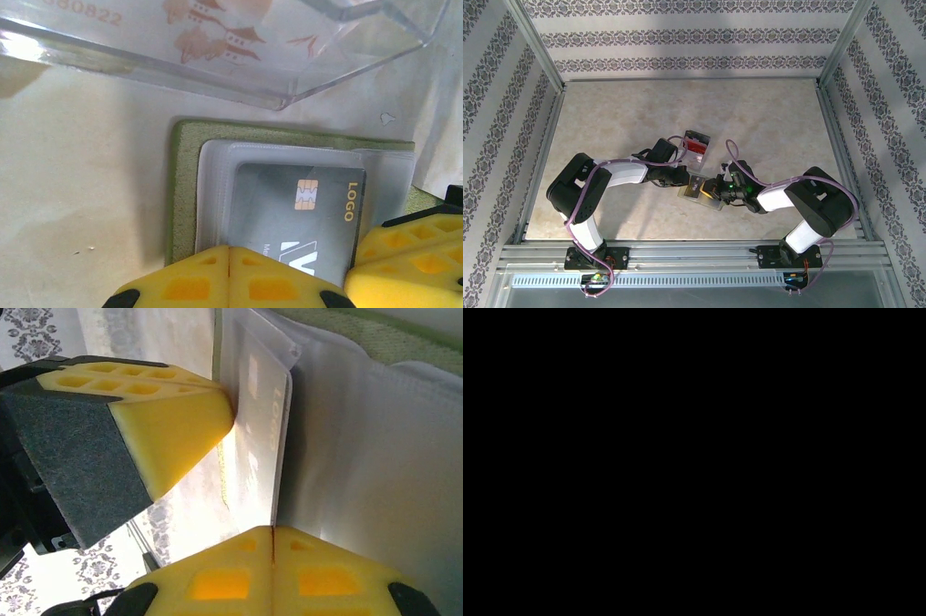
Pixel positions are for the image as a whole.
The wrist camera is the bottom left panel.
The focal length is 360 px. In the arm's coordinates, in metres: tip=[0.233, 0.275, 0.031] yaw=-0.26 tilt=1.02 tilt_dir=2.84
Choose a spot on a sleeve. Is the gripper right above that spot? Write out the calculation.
Sleeve: at (417, 461)
Spot straight below the gripper: (323, 522)
Gap right in the image: about 0.024 m
Gap up in the image: about 0.032 m
Image right, in the arm's axes = (cos(yaw), sin(yaw)) = (cos(-0.26), sin(-0.26)) = (0.966, -0.257)
Image up, in the arm's axes = (-sin(yaw), cos(yaw)) = (0.257, 0.966)
Move = gap right * image right + gap up * image up = 0.024 * (0.966, -0.257) + 0.032 * (0.257, 0.966) = (0.031, 0.025) m
New position = tip + move = (0.233, 0.275) + (0.031, 0.025) = (0.264, 0.300) m
Length of the move = sqrt(0.031^2 + 0.025^2) = 0.040 m
Lined up (within 0.02 m)? 0.040 >= 0.02, so no
